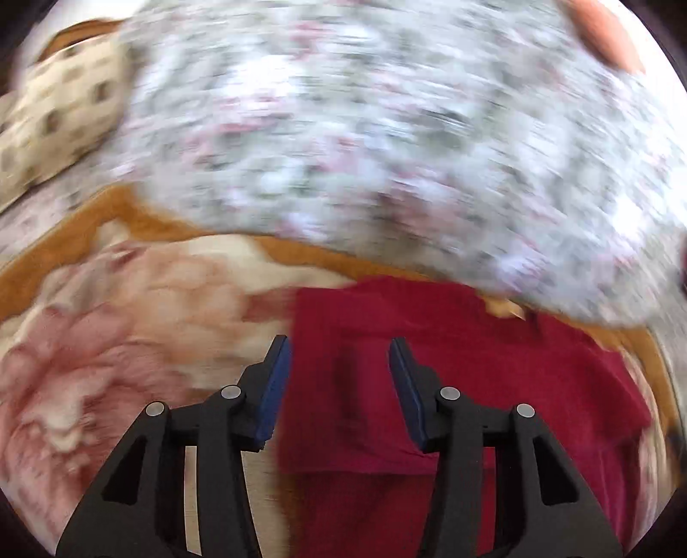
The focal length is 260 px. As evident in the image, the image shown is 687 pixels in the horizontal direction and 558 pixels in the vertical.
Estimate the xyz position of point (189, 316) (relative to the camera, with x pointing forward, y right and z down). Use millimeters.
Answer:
(199, -129, 30)

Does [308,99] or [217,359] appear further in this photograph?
[308,99]

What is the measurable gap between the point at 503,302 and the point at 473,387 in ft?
0.491

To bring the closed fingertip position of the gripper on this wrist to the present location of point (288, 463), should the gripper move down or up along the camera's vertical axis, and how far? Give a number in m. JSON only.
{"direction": "down", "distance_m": 0.067}

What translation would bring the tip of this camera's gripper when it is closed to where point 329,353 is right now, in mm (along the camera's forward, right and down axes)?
(44, -7, 14)

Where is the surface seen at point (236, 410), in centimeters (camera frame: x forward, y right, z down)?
(6.8, -3.1, 3.9)

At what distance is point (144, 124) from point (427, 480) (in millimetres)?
525

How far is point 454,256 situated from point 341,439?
0.242 meters

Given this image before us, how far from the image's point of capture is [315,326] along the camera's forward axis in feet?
0.620

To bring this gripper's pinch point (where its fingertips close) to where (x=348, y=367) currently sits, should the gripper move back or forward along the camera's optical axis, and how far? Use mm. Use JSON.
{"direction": "forward", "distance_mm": 38}

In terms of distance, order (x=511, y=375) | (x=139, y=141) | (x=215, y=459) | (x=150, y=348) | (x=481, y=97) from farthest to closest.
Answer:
1. (x=139, y=141)
2. (x=481, y=97)
3. (x=511, y=375)
4. (x=150, y=348)
5. (x=215, y=459)

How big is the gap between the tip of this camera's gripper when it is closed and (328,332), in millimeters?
57

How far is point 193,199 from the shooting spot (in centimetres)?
30.7

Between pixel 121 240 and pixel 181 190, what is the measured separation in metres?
0.115

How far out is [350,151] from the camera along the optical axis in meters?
0.269

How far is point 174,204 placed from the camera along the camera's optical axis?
31.3cm

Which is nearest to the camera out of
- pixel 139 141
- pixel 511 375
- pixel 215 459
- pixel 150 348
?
pixel 215 459

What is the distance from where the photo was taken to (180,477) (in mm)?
51

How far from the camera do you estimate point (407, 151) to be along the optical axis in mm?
262

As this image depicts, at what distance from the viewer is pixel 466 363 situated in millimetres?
192

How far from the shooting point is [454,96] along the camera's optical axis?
239mm

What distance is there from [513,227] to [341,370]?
263mm

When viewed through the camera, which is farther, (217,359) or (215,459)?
(217,359)

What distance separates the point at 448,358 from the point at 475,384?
1.26 inches

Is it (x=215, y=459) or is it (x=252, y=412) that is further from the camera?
(x=252, y=412)

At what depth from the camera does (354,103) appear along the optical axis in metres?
0.256

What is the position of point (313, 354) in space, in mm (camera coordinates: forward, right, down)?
(170, -18, 49)
